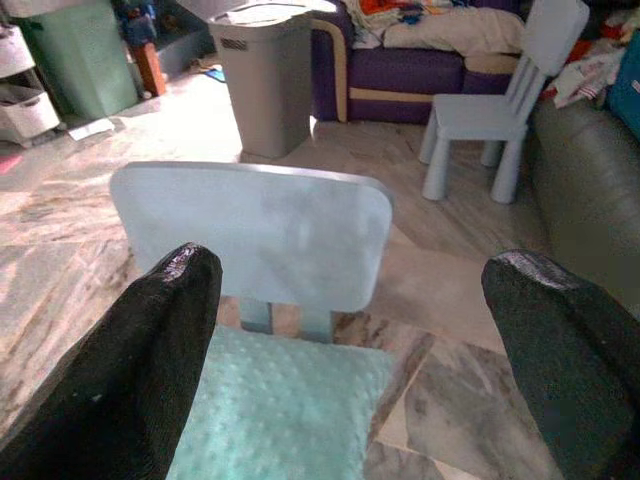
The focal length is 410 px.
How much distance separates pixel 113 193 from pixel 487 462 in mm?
880

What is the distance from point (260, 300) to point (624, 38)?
53.21 inches

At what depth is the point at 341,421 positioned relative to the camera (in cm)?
43.5

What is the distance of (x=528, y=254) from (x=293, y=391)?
0.416 metres

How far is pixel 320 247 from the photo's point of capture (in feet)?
1.698

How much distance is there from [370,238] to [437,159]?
41.06 inches

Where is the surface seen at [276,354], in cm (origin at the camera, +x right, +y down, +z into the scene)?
(-5.4, 14.9, 50.7)

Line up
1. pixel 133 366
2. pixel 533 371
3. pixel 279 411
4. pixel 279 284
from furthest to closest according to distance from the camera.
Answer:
pixel 279 284 → pixel 279 411 → pixel 533 371 → pixel 133 366

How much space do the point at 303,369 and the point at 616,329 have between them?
451 millimetres

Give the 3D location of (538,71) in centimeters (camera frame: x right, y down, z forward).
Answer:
(69.2, -51.5, 128.4)

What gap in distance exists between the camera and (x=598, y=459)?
65 mm

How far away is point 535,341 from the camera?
3.16 inches

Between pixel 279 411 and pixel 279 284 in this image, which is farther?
pixel 279 284

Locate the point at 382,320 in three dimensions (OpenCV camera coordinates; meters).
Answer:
(0.174, 0.238, 1.129)

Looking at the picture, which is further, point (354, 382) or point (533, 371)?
point (354, 382)

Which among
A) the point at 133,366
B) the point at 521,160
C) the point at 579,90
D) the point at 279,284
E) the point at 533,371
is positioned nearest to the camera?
the point at 133,366

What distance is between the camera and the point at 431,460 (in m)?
0.861

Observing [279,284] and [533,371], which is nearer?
[533,371]

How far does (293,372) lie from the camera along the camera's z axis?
0.484 m

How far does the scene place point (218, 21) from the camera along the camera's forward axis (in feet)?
5.096

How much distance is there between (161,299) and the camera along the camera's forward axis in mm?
71

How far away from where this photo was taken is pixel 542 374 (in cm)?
7.9

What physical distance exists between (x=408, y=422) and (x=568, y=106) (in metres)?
0.976
